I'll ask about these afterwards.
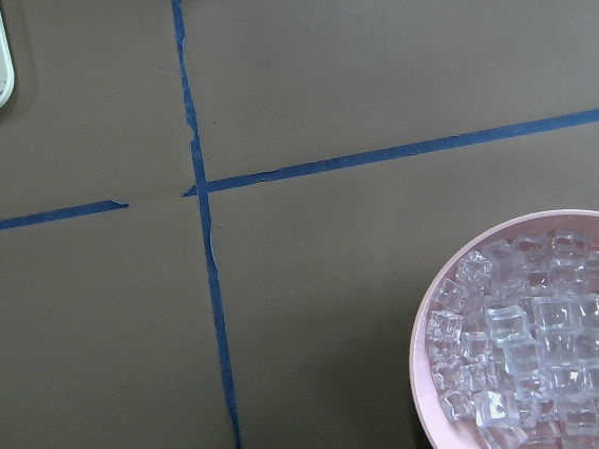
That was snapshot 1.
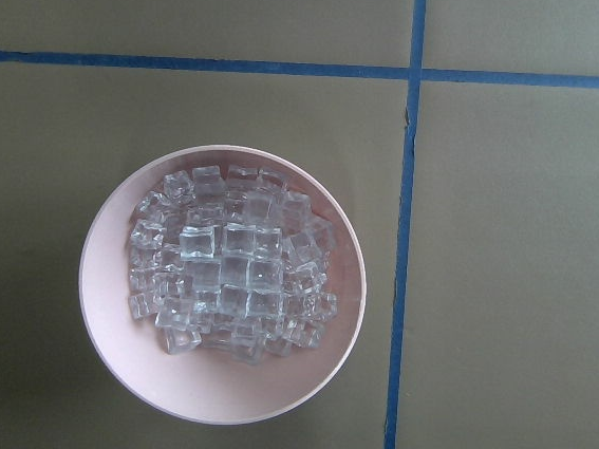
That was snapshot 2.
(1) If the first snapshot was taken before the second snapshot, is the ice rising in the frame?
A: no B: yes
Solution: B
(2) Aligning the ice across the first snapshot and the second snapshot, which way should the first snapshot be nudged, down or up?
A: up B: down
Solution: A
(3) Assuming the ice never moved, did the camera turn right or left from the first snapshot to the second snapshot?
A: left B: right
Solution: B
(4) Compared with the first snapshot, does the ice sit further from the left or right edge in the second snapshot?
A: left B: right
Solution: B
